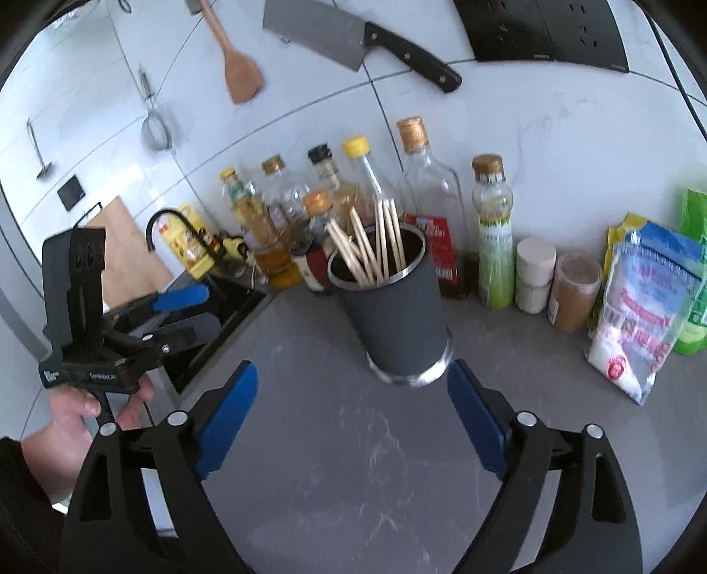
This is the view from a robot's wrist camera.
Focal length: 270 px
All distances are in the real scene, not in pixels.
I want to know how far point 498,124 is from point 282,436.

45.5 centimetres

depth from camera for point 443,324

29.7 centimetres

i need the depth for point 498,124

21.7 centimetres

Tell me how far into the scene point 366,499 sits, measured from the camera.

22.4 centimetres

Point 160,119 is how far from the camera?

50.0 centimetres

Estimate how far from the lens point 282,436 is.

31.5 centimetres

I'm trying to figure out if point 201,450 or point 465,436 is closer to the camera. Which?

point 201,450

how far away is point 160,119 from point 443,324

84.5 centimetres

